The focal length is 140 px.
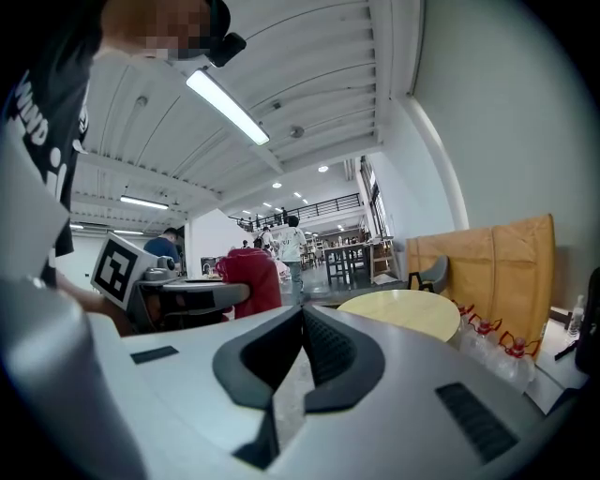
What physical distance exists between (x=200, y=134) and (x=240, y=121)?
2.821ft

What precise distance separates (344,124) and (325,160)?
2.376ft

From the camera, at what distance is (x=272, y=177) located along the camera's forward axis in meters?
2.79

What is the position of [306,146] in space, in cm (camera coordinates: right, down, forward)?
(9.4, -162.0, 233.2)

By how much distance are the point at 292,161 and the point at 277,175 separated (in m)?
0.42

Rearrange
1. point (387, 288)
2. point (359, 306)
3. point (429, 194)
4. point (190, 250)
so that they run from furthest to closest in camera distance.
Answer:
1. point (190, 250)
2. point (387, 288)
3. point (429, 194)
4. point (359, 306)

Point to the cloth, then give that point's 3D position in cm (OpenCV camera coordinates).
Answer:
(250,278), at (-6.6, 5.7, 17.5)

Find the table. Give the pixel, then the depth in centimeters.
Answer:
(402,312), 51.6 centimeters

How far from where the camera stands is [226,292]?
5.85 inches

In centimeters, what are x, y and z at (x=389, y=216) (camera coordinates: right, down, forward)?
(194.7, -42.2, 279.3)

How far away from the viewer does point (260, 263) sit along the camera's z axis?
0.598ft

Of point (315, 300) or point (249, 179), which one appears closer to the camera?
point (315, 300)

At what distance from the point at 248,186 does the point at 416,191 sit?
3126 millimetres

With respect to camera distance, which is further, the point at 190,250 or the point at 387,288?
the point at 190,250

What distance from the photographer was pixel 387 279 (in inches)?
90.45

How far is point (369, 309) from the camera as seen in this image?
63.1cm

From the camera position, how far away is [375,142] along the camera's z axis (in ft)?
6.91

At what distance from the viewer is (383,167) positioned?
2401mm

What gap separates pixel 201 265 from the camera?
3.64 meters
